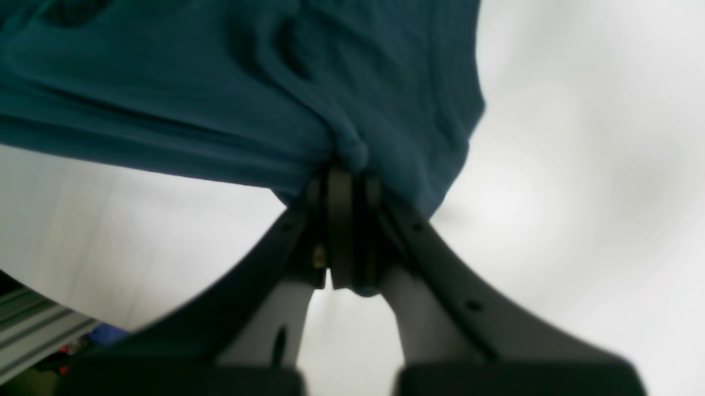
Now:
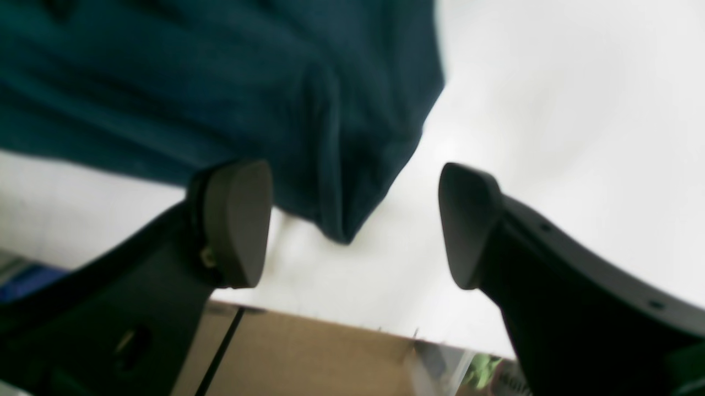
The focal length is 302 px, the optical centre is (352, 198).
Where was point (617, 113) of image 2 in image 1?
[589, 240]
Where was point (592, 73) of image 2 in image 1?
[556, 207]
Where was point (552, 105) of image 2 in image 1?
[520, 234]
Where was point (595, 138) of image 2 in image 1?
[569, 262]
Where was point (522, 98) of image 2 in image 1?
[490, 228]
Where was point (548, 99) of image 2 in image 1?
[516, 229]
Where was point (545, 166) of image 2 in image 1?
[522, 286]
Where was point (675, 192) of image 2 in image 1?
[671, 314]
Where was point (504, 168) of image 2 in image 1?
hidden
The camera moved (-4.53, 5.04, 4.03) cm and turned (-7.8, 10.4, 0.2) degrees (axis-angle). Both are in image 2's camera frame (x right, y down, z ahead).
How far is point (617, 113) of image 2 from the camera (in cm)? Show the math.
Match in image 1: (589, 240)
Lens distortion: small
Without the rotation = (589, 240) rotated by (7.8, -10.4, -0.2) degrees = (509, 196)
Disparity in x = 509 - 617 = -108 px
Pixels from centre = 509 - 352 = 157 px
Depth = (focal length * move right - pixels from centre * move ahead) / disparity = (302 * (-4.53) - 157 * 4.03) / (-108) = (-1368.06 - 632.71) / (-108) = -2000.77 / (-108) = 18.5 cm
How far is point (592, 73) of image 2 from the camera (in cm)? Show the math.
Match in image 1: (556, 207)
Lens distortion: small
Without the rotation = (556, 207) rotated by (7.8, -10.4, -0.2) degrees = (485, 166)
Disparity in x = 485 - 592 = -107 px
Pixels from centre = 485 - 352 = 133 px
Depth = (focal length * move right - pixels from centre * move ahead) / disparity = (302 * (-4.53) - 133 * 4.03) / (-107) = (-1368.06 - 535.99) / (-107) = -1904.05 / (-107) = 17.8 cm
